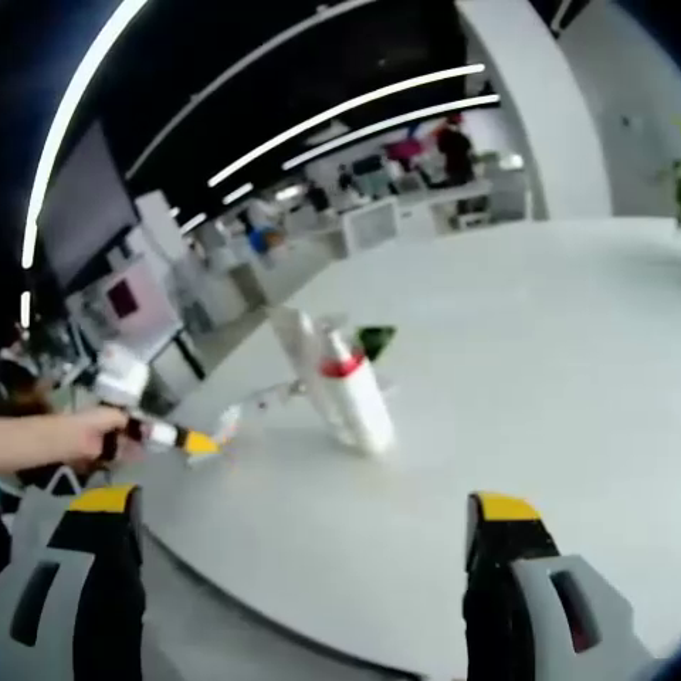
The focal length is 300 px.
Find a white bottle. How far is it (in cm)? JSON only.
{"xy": [346, 372], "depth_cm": 27.5}
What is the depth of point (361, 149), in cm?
439.5
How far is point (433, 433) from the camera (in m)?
0.315
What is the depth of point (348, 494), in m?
0.298
